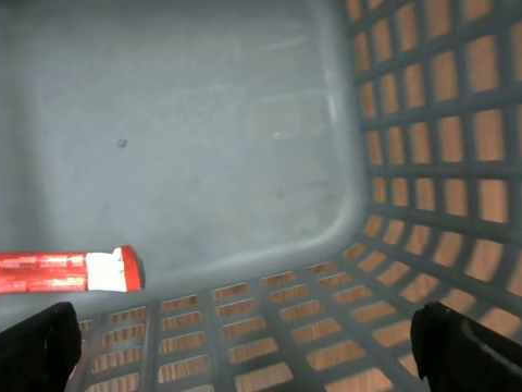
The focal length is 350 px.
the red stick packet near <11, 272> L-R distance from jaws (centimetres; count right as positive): -16.1
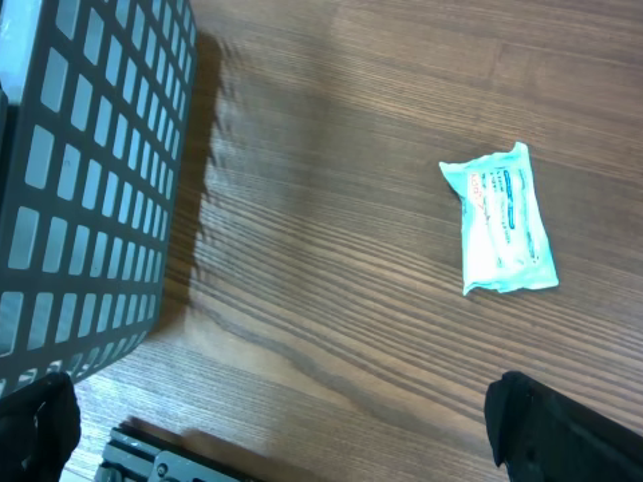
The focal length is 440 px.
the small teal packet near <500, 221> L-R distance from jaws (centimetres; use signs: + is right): 17.5
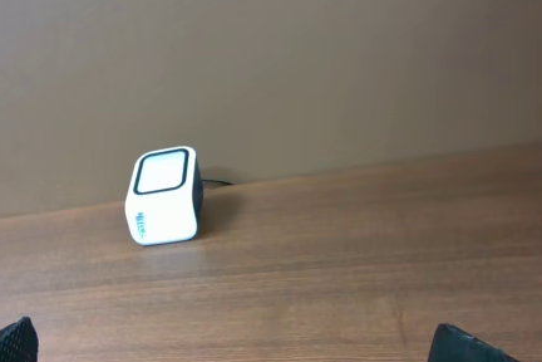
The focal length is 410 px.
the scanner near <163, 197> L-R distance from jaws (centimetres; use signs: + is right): -8.8
